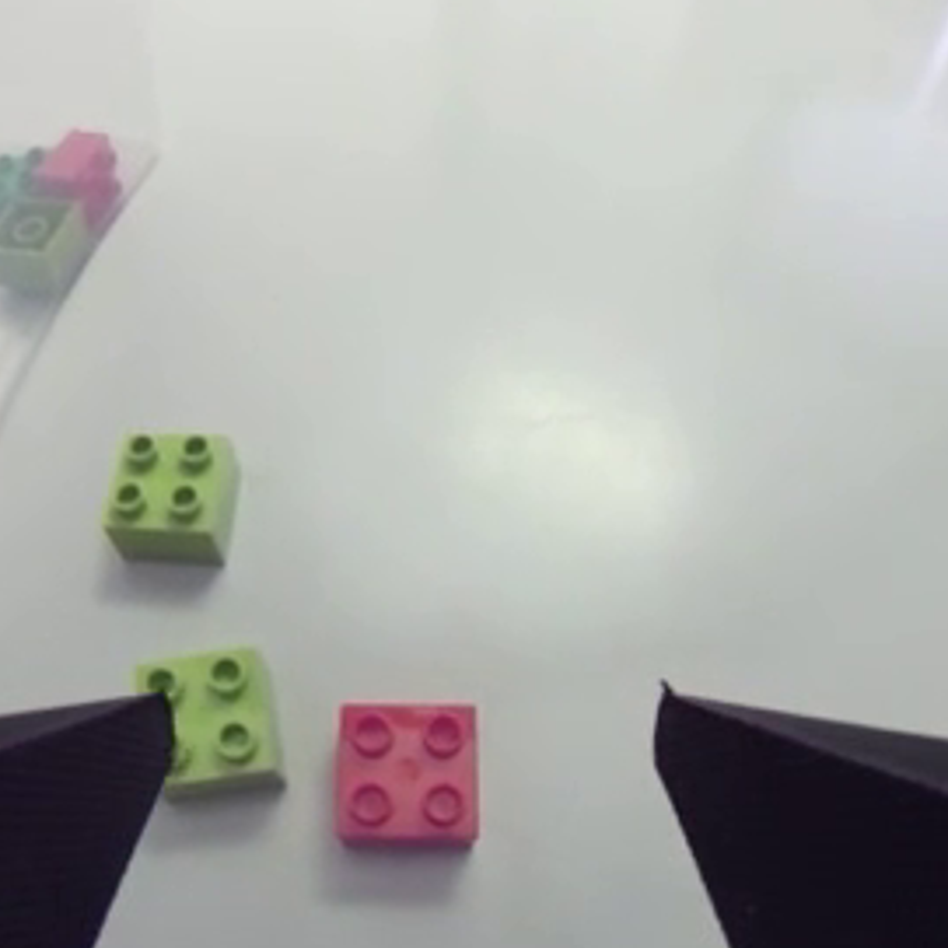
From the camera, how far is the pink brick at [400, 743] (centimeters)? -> 17.5 cm.
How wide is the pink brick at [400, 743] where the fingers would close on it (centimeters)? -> 3.1 cm.
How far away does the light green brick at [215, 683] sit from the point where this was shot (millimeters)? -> 179 mm.
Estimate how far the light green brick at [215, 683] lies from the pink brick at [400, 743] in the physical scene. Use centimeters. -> 4.5 cm.
